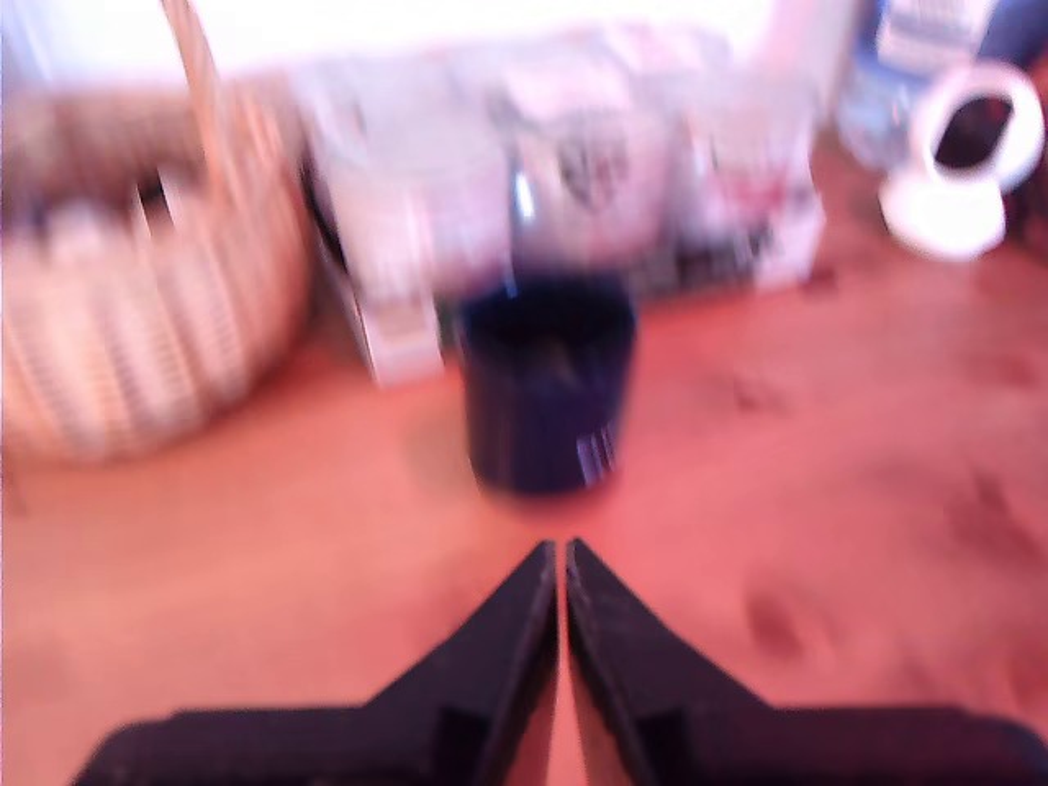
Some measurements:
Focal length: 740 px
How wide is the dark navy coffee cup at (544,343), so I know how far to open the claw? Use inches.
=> Approximately 2.7 inches.
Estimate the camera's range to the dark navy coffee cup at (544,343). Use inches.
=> Approximately 14.4 inches.
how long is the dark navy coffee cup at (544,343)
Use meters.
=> Approximately 0.100 meters.
